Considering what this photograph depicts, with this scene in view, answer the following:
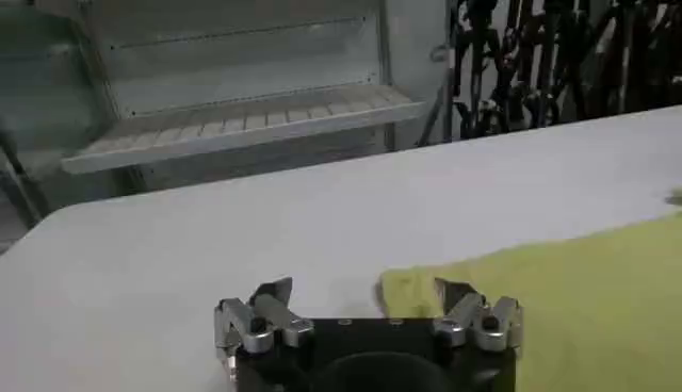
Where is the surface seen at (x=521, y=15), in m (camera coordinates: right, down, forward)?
(0.461, -0.475, 0.896)

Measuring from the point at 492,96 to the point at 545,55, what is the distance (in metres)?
0.287

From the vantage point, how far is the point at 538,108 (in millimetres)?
1135

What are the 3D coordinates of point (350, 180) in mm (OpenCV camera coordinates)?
(10, -24, 421)

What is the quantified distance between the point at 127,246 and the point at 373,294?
0.810 feet

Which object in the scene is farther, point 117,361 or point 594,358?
point 117,361

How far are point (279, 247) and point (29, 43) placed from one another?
0.987m

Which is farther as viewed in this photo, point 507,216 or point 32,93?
point 32,93

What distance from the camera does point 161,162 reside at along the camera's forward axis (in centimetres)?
120.3

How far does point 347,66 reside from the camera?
1.212 m

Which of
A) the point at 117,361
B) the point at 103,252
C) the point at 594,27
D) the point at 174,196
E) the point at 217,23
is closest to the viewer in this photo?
the point at 117,361

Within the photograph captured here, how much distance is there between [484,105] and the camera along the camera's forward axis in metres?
1.054

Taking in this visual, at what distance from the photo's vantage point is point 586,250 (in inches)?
10.49

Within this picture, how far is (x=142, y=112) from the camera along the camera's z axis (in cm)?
113.6

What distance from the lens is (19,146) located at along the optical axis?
2.398 ft

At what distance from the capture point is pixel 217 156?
48.50 inches

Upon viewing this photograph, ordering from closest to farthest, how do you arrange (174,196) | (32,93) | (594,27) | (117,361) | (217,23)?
1. (117,361)
2. (174,196)
3. (32,93)
4. (217,23)
5. (594,27)

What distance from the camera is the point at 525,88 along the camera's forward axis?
3.668ft

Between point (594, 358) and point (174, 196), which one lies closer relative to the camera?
point (594, 358)

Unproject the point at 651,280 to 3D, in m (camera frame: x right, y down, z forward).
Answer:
(0.207, 0.054, 0.234)

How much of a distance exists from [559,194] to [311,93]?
37.83 inches

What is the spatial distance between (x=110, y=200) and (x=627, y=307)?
1.704 ft

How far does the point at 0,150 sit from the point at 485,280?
36.03 inches
